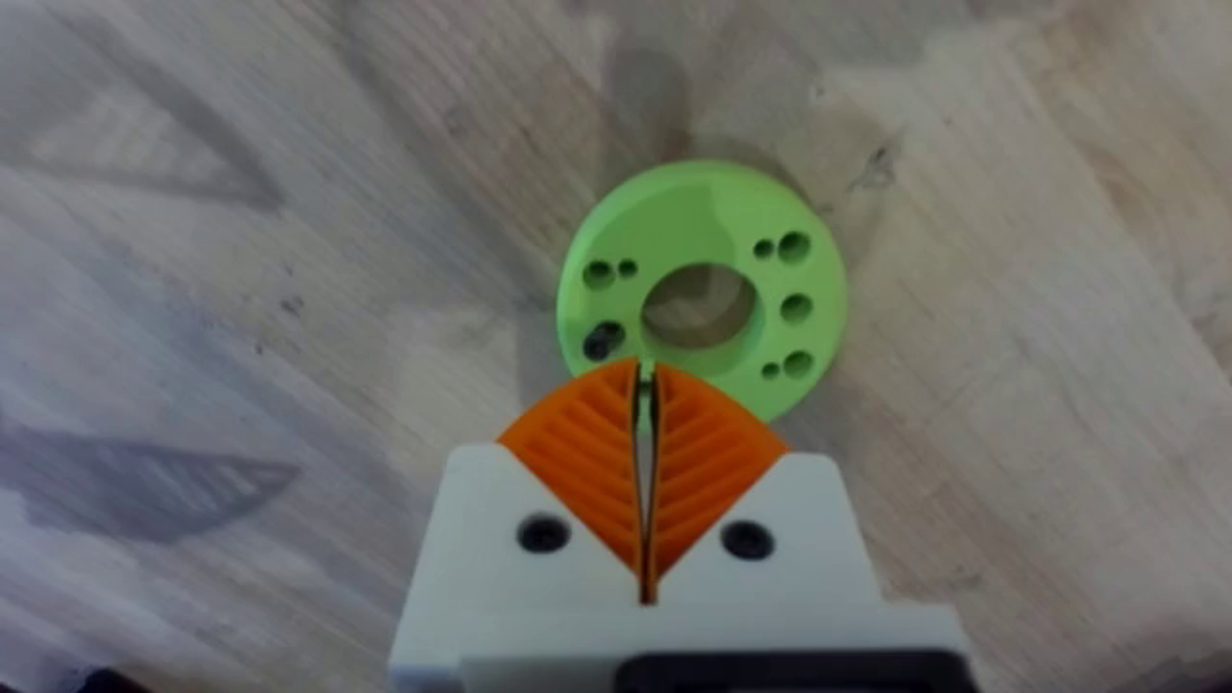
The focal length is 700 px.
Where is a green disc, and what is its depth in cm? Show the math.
Position in the image: (699, 212)
Edge pixels: (570, 249), (843, 314)
Apparent size = sqrt((843 - 570)^2 + (314 - 249)^2) = 281 px
Real size ≈ 8.6 cm
Distance from the camera = focal length * real size / apparent size = 700 * 8.6 / 281 = 21.4 cm
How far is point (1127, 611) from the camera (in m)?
0.295
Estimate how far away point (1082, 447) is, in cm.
25.7
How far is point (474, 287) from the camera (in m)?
0.227
